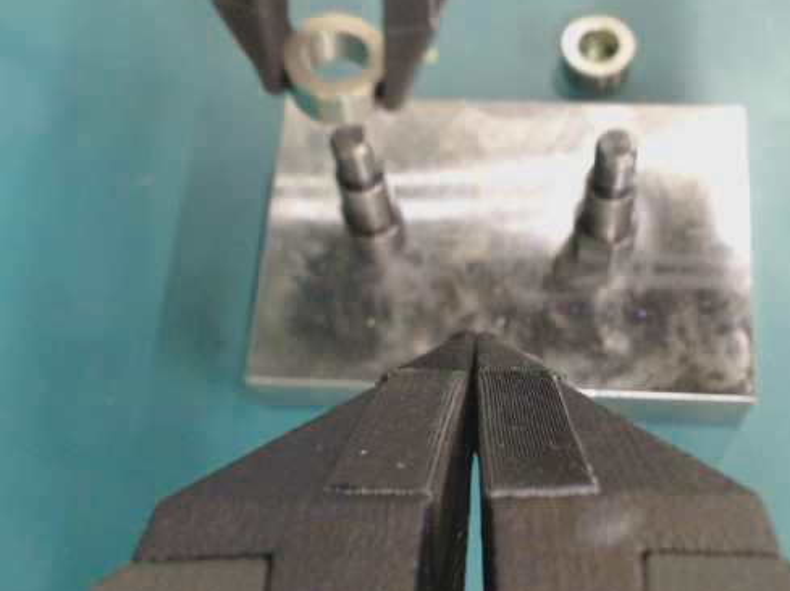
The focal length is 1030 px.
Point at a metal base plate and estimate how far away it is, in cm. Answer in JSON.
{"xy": [651, 328], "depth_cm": 29.9}
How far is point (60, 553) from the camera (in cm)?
30.2
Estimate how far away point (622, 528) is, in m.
0.081
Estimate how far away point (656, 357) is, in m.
0.296
